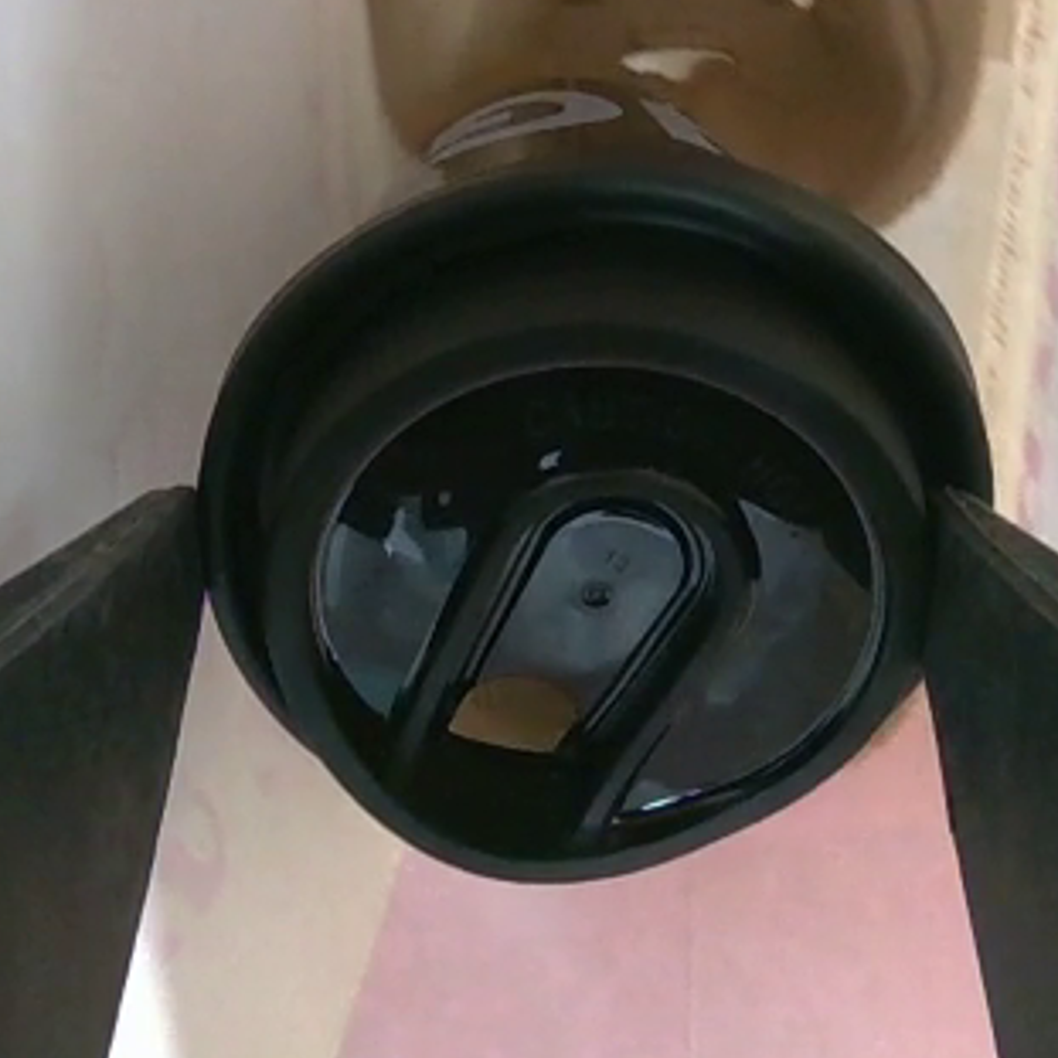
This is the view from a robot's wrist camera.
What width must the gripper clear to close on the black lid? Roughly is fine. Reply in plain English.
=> From the image, the width of the black lid is estimated at 8 centimetres.
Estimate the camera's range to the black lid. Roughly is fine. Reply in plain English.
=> From the lens, the black lid is about 13 centimetres away.
